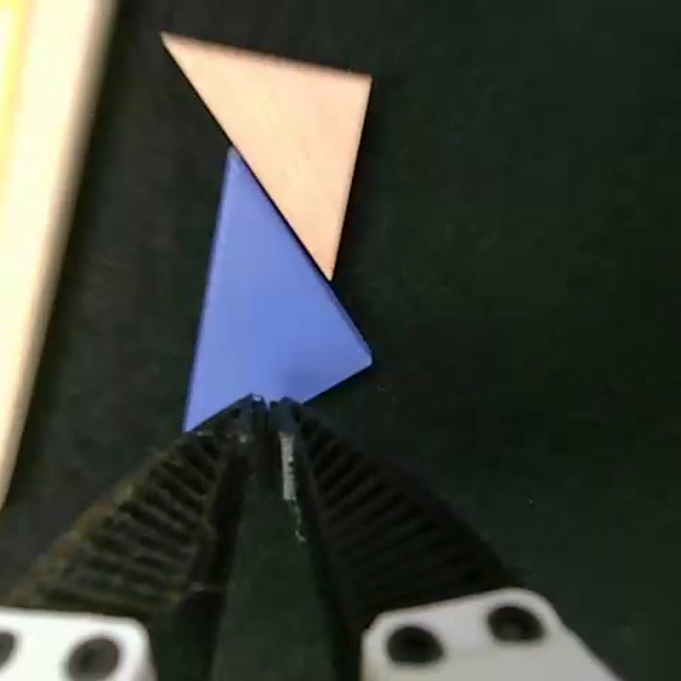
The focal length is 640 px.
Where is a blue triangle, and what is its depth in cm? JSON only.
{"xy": [278, 339], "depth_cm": 13.4}
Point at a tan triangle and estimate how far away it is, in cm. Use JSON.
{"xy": [291, 114], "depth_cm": 11.8}
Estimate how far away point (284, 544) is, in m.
0.156
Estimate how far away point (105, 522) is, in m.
0.094
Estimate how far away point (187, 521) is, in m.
0.094
